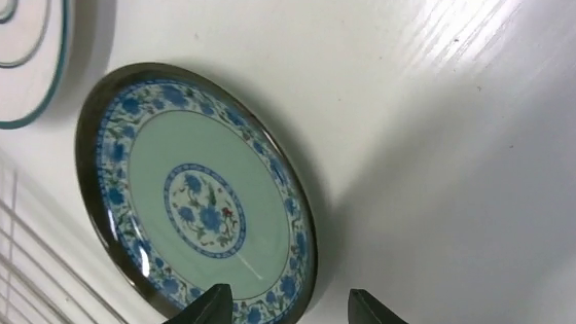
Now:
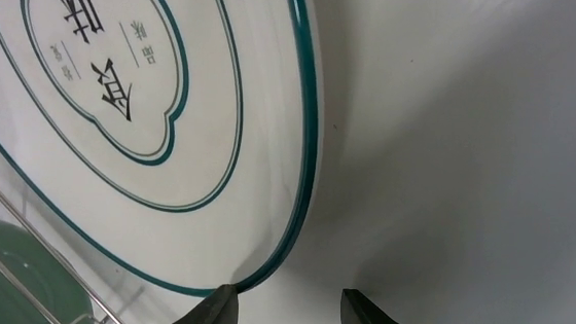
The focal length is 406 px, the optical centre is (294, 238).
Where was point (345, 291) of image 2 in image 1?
on the gripper
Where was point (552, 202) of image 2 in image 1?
out of view
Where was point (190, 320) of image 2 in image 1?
on the gripper
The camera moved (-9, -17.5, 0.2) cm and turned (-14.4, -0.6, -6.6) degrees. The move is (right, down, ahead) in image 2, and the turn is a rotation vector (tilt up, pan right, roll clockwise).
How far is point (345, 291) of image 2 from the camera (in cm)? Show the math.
Match in image 1: it moves with the camera, so can't triangulate
Depth ≈ 14.0 cm
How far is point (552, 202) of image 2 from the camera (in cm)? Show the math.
Match in image 1: out of view, so can't triangulate
Depth ≈ 9.3 cm
